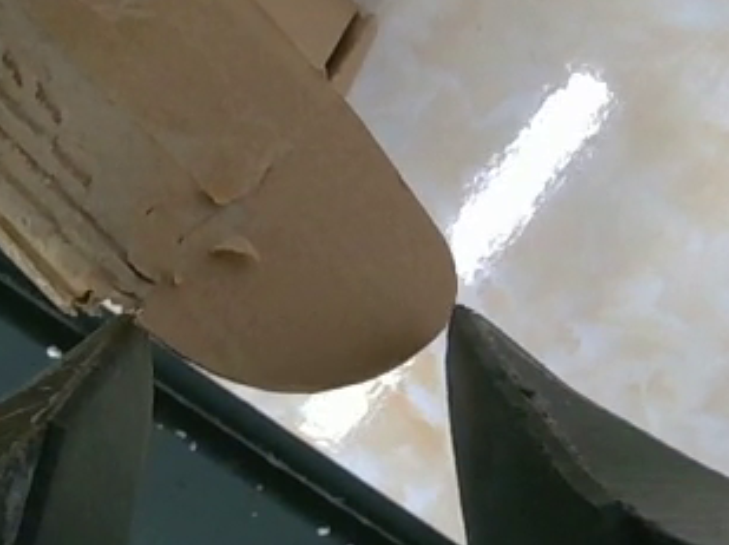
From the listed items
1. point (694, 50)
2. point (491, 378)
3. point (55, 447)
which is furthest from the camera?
point (694, 50)

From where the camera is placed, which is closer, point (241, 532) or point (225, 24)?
point (225, 24)

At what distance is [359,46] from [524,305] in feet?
0.30

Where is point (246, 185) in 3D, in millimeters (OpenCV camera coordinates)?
(-17, -13, 131)

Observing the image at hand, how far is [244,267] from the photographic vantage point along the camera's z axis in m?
0.13

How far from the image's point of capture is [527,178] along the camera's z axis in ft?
0.87

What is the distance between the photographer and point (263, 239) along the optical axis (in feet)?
0.43

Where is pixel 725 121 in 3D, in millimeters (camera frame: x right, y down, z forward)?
(101, -43, 260)

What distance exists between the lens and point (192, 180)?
12.7 cm

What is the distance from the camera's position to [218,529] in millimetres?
299

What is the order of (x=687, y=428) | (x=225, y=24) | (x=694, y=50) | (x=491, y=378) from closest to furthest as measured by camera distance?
(x=491, y=378)
(x=225, y=24)
(x=694, y=50)
(x=687, y=428)

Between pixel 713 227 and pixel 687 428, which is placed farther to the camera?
pixel 687 428

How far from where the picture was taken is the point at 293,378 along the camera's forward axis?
132mm

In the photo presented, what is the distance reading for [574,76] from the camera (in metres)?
0.26

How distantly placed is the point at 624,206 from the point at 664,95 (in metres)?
0.03

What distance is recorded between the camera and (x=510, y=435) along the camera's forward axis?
0.328ft

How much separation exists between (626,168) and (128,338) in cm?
17.7

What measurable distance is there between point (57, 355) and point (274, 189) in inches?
6.81

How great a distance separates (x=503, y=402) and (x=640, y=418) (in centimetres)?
19.9

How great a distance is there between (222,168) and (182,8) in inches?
0.96

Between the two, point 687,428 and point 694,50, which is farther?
point 687,428

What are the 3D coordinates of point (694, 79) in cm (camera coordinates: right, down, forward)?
(9.1, -5.4, 25.6)

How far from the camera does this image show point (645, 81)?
257 millimetres
